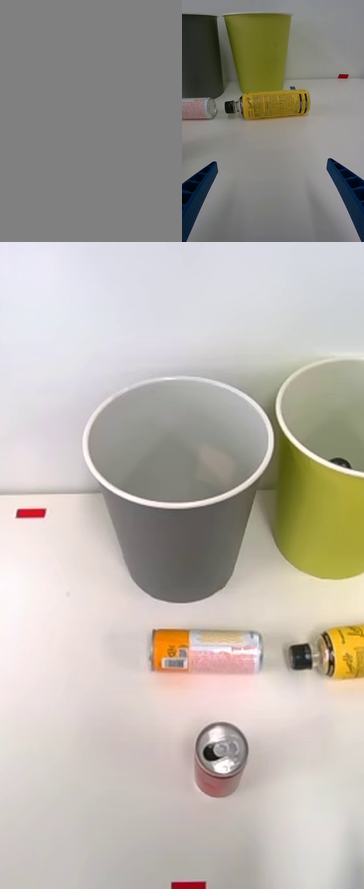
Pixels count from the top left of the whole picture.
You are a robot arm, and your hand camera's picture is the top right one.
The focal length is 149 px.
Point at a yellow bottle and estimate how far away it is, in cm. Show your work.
Position in the image: (274, 103)
Endpoints: (225, 108), (309, 101)
Size in the image = √((309 - 225)² + (108 - 101)²) = 84 px
True size ≈ 20.2 cm
Depth = focal length × true size / size in the image = 149 × 20.2 / 84 = 35.8 cm
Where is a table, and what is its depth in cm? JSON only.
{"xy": [273, 151], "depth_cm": 28.3}
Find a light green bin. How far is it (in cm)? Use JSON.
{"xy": [258, 48], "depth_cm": 40.5}
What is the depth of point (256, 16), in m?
0.35
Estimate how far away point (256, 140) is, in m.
0.31
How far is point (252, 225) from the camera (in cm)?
18.0
